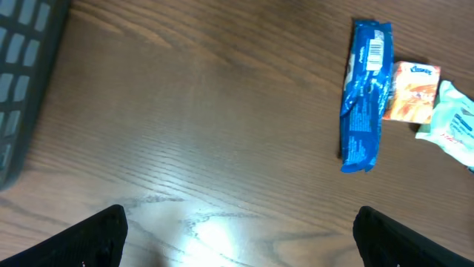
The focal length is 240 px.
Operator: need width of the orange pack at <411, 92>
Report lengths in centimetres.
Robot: approx. 5.4 cm
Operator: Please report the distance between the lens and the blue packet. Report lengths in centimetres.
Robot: approx. 30.1 cm
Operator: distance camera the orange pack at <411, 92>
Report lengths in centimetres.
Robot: approx. 29.8 cm
